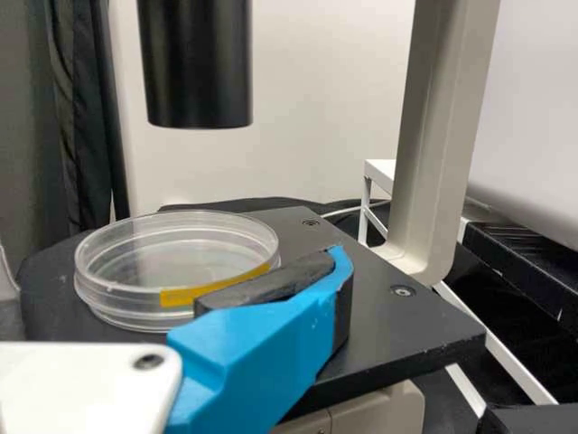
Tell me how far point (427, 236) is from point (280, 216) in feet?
0.323

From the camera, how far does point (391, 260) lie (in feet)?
0.779

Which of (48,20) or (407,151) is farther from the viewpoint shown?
(48,20)

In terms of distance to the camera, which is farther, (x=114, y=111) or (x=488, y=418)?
(x=114, y=111)

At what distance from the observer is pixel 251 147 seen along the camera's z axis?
3.330 ft

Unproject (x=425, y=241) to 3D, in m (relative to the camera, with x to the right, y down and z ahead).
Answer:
(0.079, 0.016, 0.230)

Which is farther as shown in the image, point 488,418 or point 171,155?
point 171,155

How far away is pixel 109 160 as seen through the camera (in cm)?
94.5

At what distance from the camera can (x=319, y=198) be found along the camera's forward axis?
1.080 meters

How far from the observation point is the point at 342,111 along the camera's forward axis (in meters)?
1.011

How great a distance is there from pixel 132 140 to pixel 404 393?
0.917 metres

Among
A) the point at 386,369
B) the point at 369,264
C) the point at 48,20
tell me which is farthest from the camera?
the point at 48,20

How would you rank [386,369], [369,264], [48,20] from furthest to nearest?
1. [48,20]
2. [369,264]
3. [386,369]

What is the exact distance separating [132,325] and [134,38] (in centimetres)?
89.7

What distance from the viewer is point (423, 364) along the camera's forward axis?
0.515 feet

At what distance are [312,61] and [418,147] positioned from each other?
0.806 m

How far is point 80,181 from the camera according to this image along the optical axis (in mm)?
930

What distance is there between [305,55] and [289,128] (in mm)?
173

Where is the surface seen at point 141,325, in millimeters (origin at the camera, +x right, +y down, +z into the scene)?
(-57, 44, 161)

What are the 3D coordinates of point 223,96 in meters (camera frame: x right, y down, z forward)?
(-0.026, -0.050, 0.173)

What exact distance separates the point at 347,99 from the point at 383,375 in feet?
3.030

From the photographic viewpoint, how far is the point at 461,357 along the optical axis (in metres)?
0.164

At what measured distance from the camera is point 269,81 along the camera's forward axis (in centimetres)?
96.8
